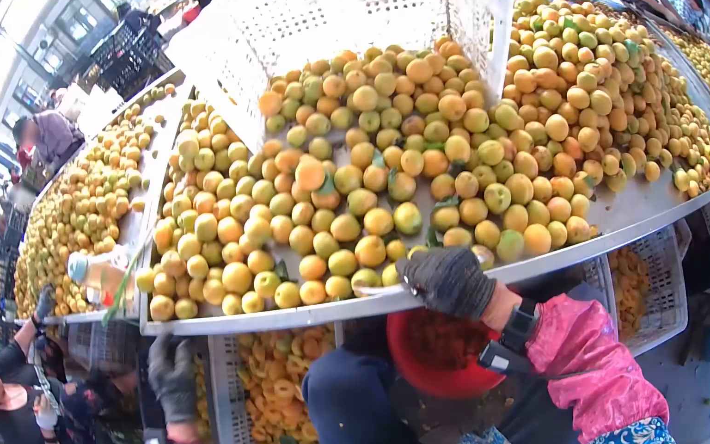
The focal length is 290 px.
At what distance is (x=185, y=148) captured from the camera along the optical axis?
54.6 centimetres

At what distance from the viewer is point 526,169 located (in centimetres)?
41.9

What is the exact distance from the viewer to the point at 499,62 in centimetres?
41.0

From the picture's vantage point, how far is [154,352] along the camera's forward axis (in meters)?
0.318

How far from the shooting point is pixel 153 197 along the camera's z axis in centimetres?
60.2

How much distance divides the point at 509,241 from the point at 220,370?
2.322 ft

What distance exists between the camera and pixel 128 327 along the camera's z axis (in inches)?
38.30

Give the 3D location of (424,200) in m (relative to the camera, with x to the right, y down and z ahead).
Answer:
(0.123, -0.039, 0.492)

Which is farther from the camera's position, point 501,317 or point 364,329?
point 364,329

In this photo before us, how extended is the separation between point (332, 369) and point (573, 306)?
31.7 centimetres

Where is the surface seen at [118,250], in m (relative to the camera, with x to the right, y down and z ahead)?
(-0.666, 0.070, 0.595)

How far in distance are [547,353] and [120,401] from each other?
4.361 ft

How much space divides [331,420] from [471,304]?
243 mm

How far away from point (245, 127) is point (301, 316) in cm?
38.9

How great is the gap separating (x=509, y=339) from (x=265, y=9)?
29.52 inches

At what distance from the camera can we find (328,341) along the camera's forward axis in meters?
0.599

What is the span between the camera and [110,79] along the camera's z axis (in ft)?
4.846

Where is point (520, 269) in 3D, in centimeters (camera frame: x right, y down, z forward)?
(22.5, 6.1, 33.6)

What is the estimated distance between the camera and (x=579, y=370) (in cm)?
22.3
